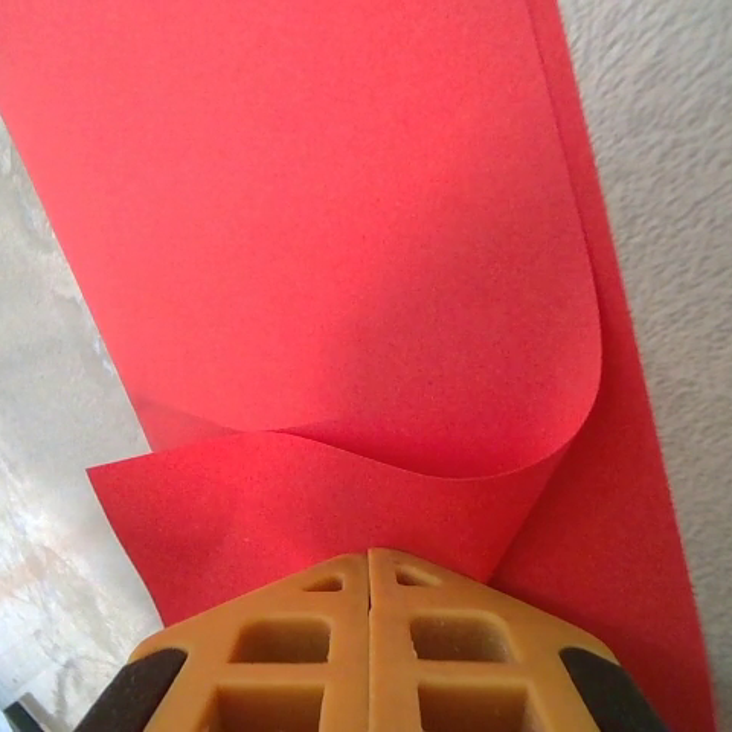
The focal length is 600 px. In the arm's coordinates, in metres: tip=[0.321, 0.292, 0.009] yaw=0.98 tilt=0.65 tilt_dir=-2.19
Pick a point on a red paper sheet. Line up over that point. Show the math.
Red paper sheet: pixel (325, 209)
Spot straight below the gripper: (379, 575)
Error right in the image ≈ -0.007 m
Error up in the image ≈ 0.057 m
Image right, in the arm's axes = (cos(yaw), sin(yaw)) = (cos(0.98), sin(0.98)) = (0.557, 0.830)
Image up, in the arm's axes = (-sin(yaw), cos(yaw)) = (-0.830, 0.557)
Move = error right × image right + error up × image up = -0.007 × (0.557, 0.830) + 0.057 × (-0.830, 0.557) = (-0.051, 0.026) m
Goal = tip + move = (0.321, 0.292) + (-0.051, 0.026) = (0.270, 0.318) m
Distance to move = √((-0.051)² + 0.026²) = 0.057 m
Lined up before the move (within 0.02 m)? 0.057 ≥ 0.02, so no
